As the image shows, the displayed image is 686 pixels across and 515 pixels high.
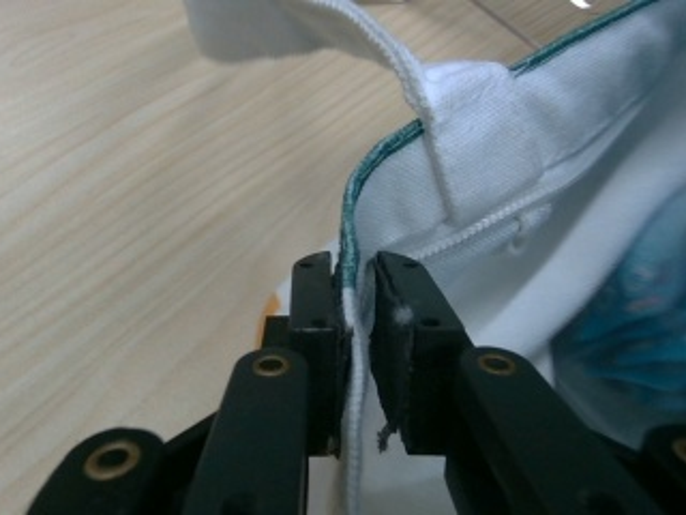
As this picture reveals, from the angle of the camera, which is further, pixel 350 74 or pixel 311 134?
pixel 350 74

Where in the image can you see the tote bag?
(506, 138)

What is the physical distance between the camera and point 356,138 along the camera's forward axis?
232 millimetres

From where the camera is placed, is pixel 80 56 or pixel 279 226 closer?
pixel 279 226

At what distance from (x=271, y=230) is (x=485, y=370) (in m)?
0.144

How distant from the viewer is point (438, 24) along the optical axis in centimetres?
28.4

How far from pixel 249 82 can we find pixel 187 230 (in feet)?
0.302

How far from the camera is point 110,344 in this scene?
0.168 metres

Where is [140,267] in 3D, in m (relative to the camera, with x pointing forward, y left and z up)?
(0.184, 0.082, -0.004)

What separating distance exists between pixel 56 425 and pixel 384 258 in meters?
0.132

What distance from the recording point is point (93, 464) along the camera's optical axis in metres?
0.055

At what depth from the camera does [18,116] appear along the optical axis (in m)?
0.206

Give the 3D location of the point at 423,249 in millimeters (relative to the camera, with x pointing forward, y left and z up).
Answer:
(125, -21, 2)

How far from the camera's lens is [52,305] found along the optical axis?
171 mm

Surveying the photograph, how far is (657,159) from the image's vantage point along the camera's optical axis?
158mm

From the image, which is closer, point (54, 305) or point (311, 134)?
point (54, 305)

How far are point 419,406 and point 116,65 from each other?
233 mm

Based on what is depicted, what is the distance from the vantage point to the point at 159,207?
197 mm
